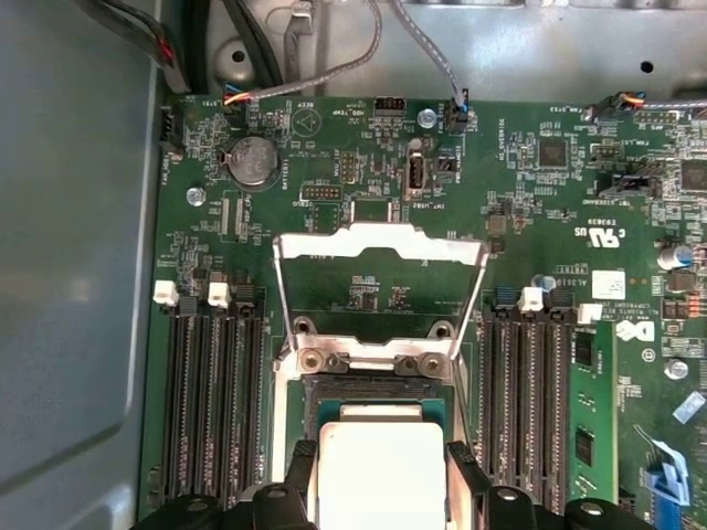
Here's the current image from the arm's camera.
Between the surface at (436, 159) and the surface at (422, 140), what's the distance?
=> That's roughly 0.010 meters.
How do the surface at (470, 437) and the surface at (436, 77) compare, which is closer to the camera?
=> I'd say the surface at (470, 437).
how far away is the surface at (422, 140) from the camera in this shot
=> It's roughly 0.180 meters from the lens.
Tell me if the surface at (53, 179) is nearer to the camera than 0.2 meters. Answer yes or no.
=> Yes
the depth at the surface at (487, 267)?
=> 0.176 meters or so.
